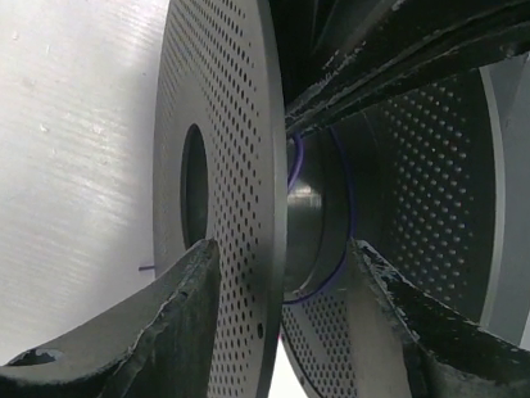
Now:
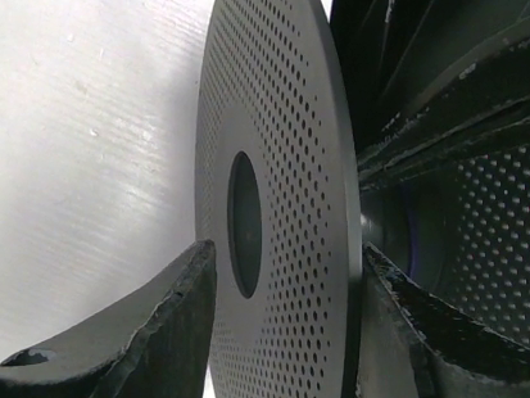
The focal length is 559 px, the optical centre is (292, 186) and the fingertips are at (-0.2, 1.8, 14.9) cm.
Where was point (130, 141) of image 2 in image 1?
[81, 135]
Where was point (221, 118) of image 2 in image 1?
[175, 95]
